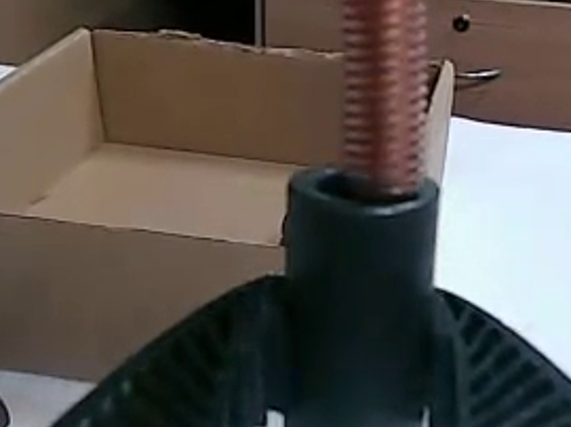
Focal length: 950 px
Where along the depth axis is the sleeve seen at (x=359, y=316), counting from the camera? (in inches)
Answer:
about 4.7 in
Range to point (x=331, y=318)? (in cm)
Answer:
about 12.1 cm
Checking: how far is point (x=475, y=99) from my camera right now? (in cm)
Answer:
about 119.3 cm
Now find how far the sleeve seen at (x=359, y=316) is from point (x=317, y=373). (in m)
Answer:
about 0.010 m
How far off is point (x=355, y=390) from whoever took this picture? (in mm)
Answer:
about 123 mm
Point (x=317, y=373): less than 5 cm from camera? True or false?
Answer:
false
